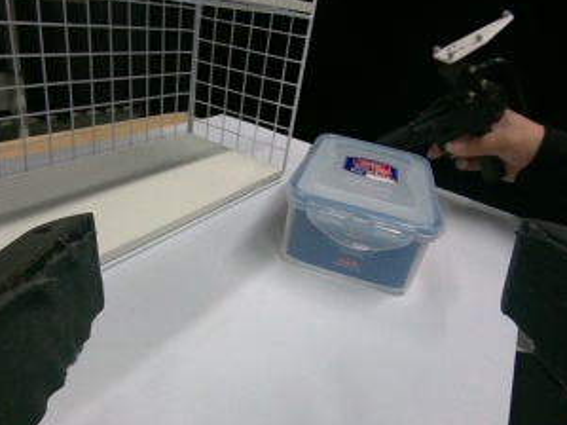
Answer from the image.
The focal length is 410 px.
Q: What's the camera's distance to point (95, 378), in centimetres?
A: 21.8 centimetres
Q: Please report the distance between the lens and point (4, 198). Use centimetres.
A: 34.3 centimetres
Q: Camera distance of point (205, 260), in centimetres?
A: 33.4 centimetres
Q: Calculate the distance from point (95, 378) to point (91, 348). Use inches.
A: 0.9 inches
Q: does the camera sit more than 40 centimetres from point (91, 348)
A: No
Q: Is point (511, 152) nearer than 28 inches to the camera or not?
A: Yes
